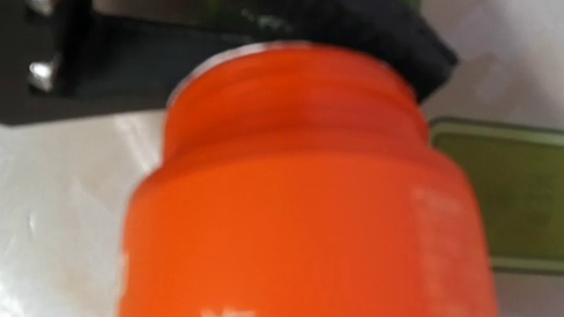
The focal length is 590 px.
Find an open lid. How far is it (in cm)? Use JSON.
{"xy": [522, 197], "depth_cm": 11.2}
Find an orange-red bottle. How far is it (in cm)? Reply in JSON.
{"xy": [309, 272], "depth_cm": 5.6}
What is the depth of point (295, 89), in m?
0.073
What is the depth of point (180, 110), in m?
0.080
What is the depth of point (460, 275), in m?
0.062
